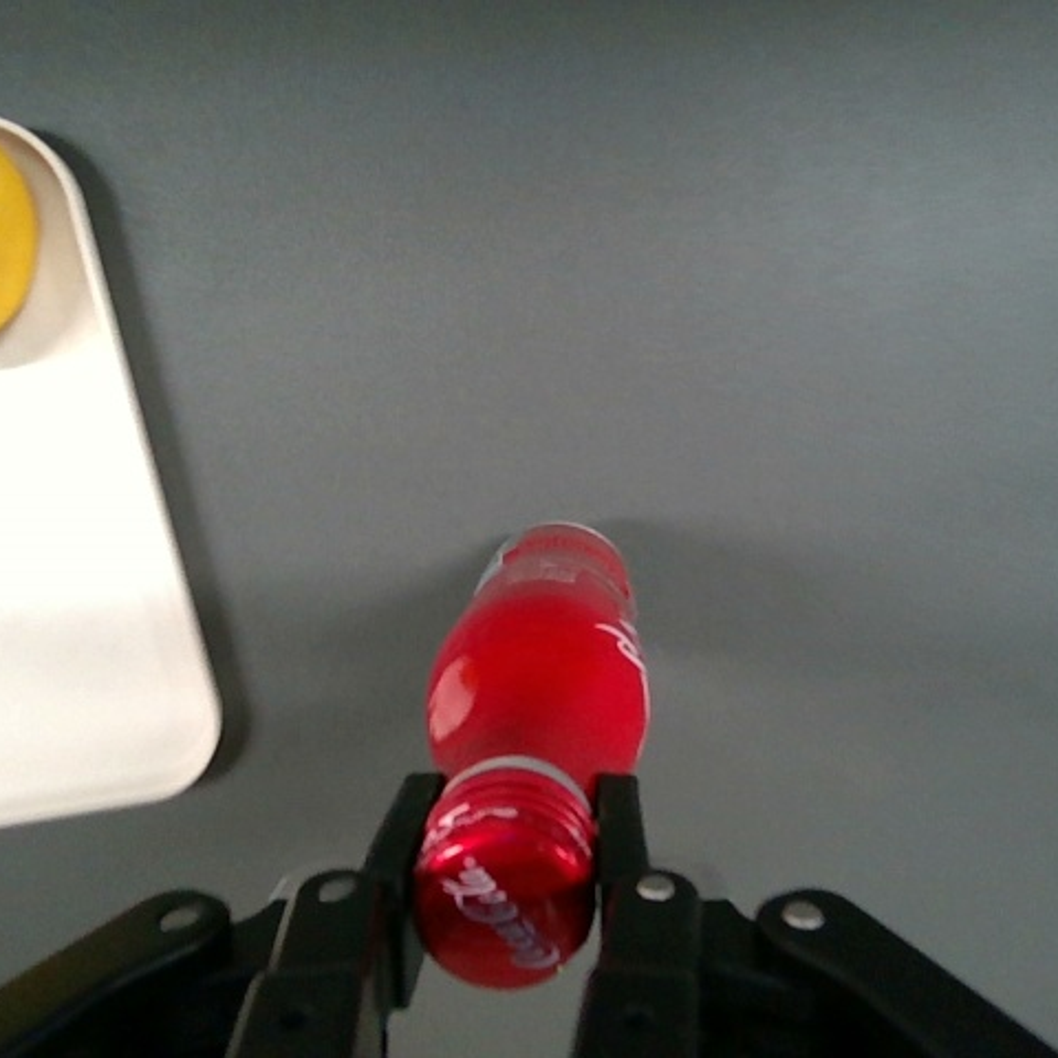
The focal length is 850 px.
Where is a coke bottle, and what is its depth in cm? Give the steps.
Position in the image: (534, 673)
Edges: (430, 751), (635, 760)
Size in the image = √((635 − 430)² + (760 − 751)²) = 205 px
Physical size ≈ 4.2 cm
Distance = focal length × physical size ÷ size in the image = 850 × 4.2 ÷ 205 = 17.4 cm
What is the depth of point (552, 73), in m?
0.307
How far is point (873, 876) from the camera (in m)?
0.362
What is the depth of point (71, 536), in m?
0.337
